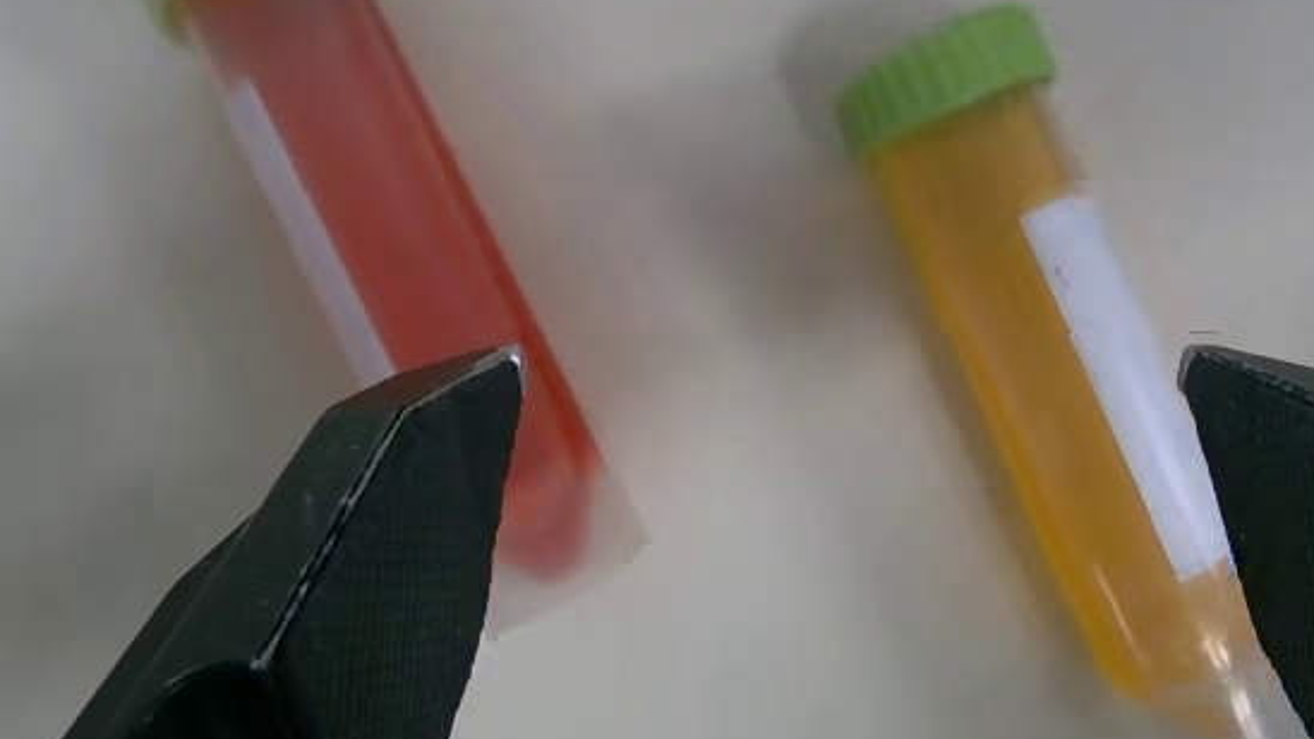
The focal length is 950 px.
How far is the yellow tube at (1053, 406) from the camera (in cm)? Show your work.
Real span ≈ 2.8 cm
Edge pixels: (987, 432), (1161, 364)
Span in pixels = √((1161 − 987)² + (432 − 364)²) = 187 px
Depth = focal length × real span / span in pixels = 950 × 2.8 / 187 = 14.2 cm
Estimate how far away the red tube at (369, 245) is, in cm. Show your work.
Real span ≈ 2.9 cm
Edge pixels: (310, 279), (472, 189)
Span in pixels = √((472 − 310)² + (279 − 189)²) = 185 px
Depth = focal length × real span / span in pixels = 950 × 2.9 / 185 = 14.9 cm
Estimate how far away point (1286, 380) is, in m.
0.08
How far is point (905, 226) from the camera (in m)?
0.15
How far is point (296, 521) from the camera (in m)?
0.06
